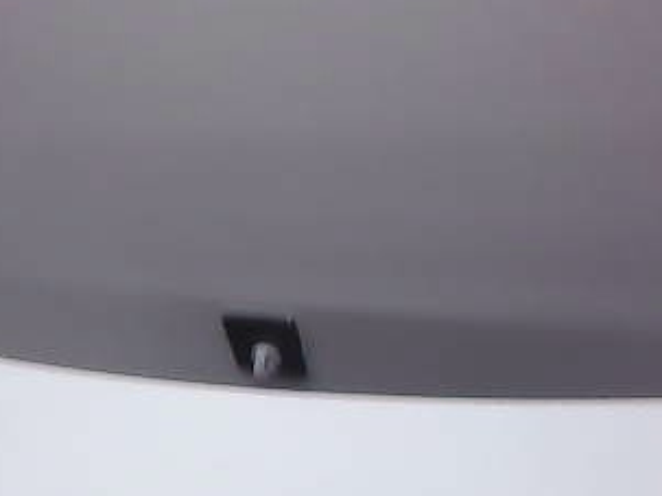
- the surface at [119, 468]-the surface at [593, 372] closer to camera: the surface at [119, 468]
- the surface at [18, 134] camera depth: 102.1 centimetres
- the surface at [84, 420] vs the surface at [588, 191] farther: the surface at [588, 191]
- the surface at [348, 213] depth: 96.1 centimetres
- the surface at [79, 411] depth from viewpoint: 63.1 centimetres
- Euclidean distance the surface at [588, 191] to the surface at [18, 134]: 57.2 centimetres
